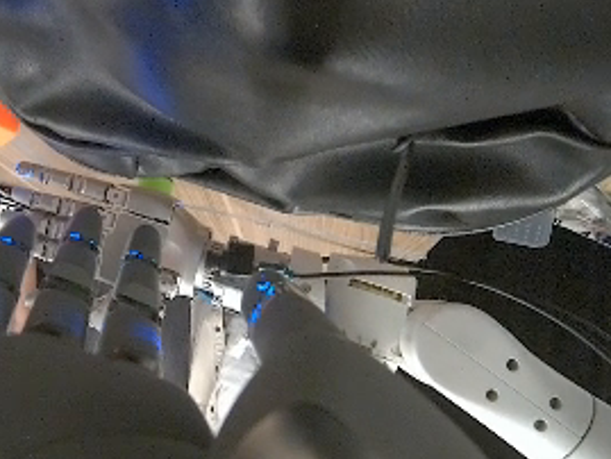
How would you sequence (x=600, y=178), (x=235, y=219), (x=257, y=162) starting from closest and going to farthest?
(x=257, y=162)
(x=600, y=178)
(x=235, y=219)

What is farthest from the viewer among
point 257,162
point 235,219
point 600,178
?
point 235,219

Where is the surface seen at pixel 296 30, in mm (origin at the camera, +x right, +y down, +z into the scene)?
(-3, -46, 131)

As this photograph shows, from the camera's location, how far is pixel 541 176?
0.803ft

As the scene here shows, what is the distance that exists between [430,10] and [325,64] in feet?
0.09

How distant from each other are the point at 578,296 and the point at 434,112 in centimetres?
184.2

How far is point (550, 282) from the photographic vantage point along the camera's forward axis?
1848 mm

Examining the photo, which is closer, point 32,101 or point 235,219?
point 32,101

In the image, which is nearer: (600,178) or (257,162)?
(257,162)

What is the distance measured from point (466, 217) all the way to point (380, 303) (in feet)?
0.61

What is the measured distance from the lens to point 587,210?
1.62m

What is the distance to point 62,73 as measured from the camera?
207 mm

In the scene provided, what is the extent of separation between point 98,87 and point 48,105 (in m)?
0.04

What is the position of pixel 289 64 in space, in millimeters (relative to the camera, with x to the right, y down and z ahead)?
(-5, -42, 141)

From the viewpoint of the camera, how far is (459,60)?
5.59 inches

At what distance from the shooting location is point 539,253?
1.86 m

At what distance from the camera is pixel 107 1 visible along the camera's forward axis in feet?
0.43

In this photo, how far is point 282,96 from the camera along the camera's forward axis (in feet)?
0.51

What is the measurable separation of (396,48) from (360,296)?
1.115 ft

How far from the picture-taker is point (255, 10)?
0.12 metres

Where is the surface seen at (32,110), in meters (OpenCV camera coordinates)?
(-0.137, -0.057, 0.229)
